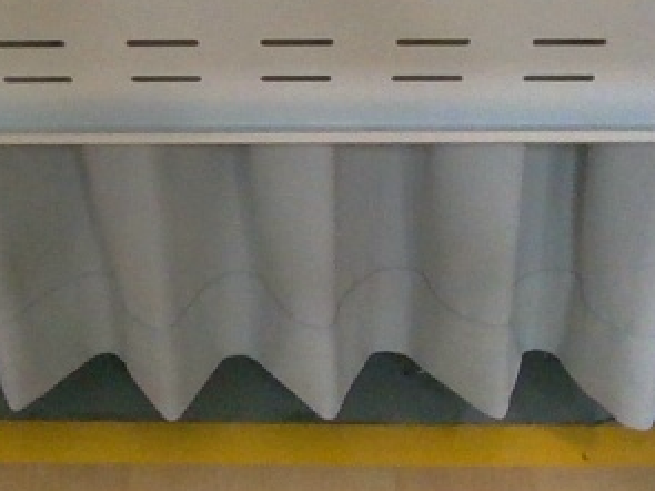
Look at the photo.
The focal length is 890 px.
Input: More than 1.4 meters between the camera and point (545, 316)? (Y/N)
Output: N
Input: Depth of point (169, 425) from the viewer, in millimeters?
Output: 834 millimeters
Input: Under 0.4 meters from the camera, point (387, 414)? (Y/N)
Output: N
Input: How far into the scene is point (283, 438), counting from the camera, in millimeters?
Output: 833 millimeters
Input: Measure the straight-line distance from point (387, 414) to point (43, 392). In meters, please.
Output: 0.319 meters
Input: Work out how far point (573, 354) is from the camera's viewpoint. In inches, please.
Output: 32.8 inches
